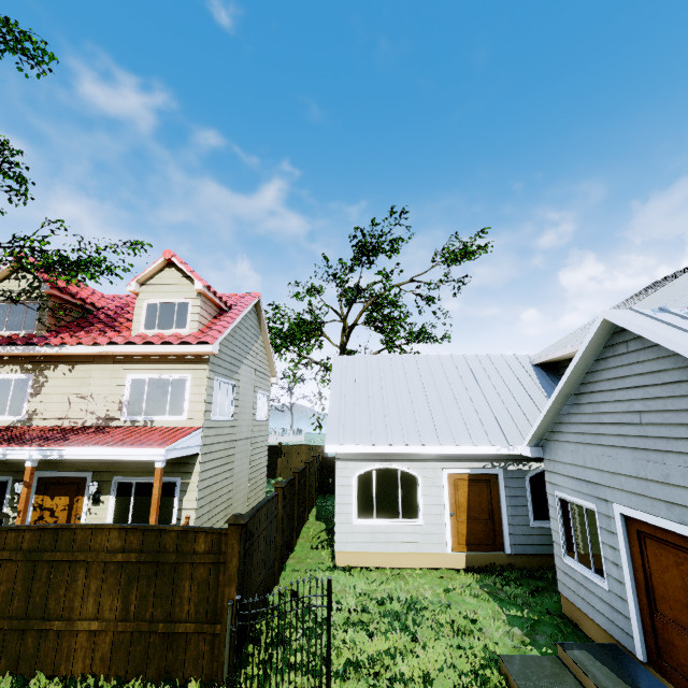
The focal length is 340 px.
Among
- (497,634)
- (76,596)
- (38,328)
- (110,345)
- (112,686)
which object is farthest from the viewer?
(38,328)

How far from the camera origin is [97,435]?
9.20 metres

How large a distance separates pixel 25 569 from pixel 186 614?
9.70ft

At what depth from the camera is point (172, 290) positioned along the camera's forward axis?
36.8 feet

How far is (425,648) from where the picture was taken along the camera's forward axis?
6.27 meters

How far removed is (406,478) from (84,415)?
390 inches

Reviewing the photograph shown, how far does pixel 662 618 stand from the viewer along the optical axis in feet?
16.5

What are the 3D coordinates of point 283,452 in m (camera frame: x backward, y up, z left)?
(-25.05, -7.87, 4.42)

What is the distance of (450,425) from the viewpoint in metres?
10.4

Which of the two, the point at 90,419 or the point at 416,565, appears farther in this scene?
the point at 90,419

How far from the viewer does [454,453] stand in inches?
384

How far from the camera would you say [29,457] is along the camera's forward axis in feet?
27.2

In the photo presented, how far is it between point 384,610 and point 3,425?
12089mm

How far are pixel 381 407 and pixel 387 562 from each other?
4.35m

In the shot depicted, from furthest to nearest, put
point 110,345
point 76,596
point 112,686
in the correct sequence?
1. point 110,345
2. point 76,596
3. point 112,686

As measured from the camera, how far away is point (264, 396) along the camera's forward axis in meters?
17.5

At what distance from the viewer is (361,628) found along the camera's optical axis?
6.78 metres

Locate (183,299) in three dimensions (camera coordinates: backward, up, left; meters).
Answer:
(-11.14, 1.44, 5.20)

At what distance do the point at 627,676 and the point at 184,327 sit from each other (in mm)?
12284

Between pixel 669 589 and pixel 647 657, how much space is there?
1314 mm

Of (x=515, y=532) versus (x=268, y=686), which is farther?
(x=515, y=532)

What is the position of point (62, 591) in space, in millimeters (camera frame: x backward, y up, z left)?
(-5836, -4204, 4769)

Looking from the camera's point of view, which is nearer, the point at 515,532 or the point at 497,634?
the point at 497,634
